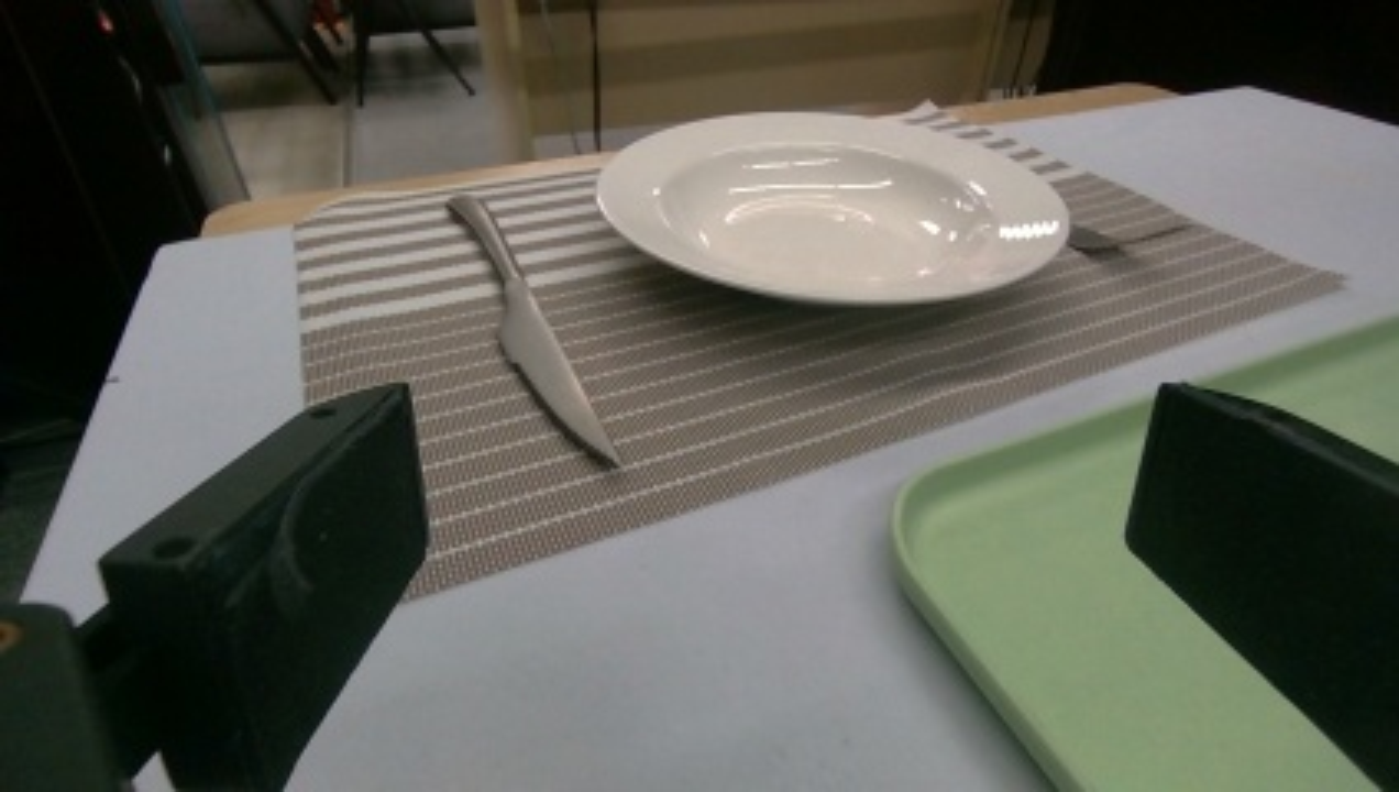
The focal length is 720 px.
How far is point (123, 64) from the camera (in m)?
1.076
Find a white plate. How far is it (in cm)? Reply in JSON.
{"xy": [819, 206], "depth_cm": 37.5}
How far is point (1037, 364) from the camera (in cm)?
28.1
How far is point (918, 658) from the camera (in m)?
0.180
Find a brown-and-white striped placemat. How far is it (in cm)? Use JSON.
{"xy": [750, 387], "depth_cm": 26.6}
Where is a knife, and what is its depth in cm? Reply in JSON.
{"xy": [532, 344], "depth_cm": 27.8}
